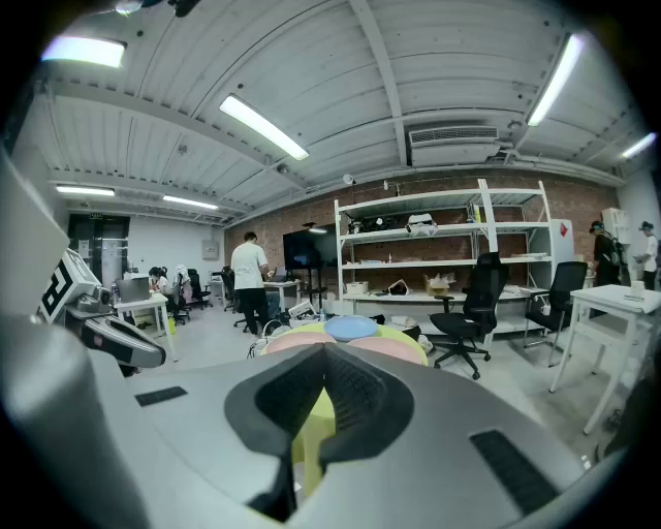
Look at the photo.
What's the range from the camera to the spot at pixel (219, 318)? 9.8 feet.
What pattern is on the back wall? Brickwork
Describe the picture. A fisheye view over a grey gripper shows round pink and blue plates on a yellow surface, in a workshop-like room with white shelves, black office chairs, desks and several people.
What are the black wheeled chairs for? Sitting at a desk
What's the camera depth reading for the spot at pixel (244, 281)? 6.6 feet.
